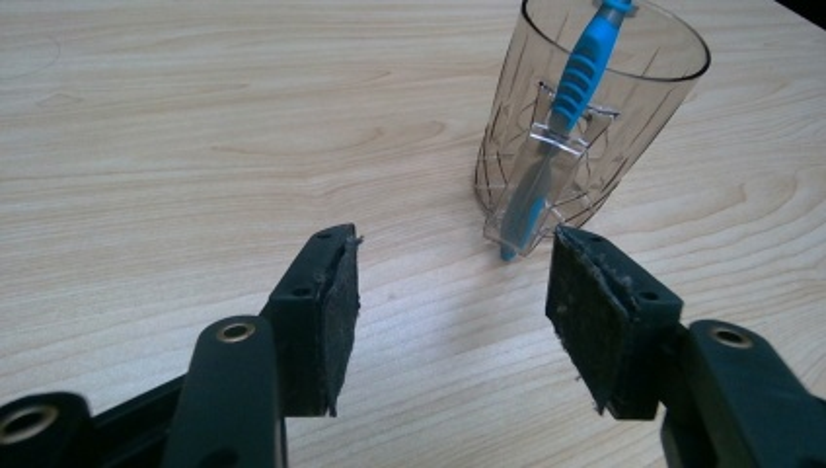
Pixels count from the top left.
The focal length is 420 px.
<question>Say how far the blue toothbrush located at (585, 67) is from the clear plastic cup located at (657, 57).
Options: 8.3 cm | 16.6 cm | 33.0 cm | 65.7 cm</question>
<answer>8.3 cm</answer>
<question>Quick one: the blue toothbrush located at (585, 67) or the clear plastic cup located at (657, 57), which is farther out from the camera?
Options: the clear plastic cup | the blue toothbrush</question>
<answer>the clear plastic cup</answer>
